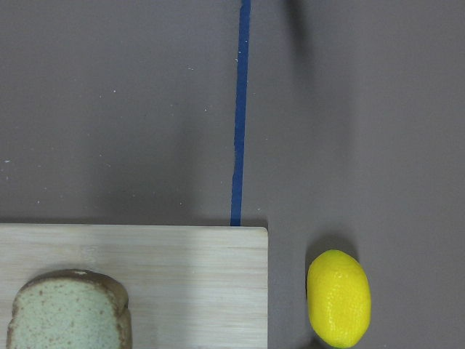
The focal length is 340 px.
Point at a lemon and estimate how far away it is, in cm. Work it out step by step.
Location: (338, 298)
Opposite edges: (307, 299), (370, 299)
Span in the image = 370 − 307 = 63 px
True span ≈ 5.3 cm
Depth = focal length × true span / span in the image = 340 × 5.3 / 63 = 28.6 cm
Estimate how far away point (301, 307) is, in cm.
32.6
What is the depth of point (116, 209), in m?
0.34
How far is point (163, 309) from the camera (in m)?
0.33
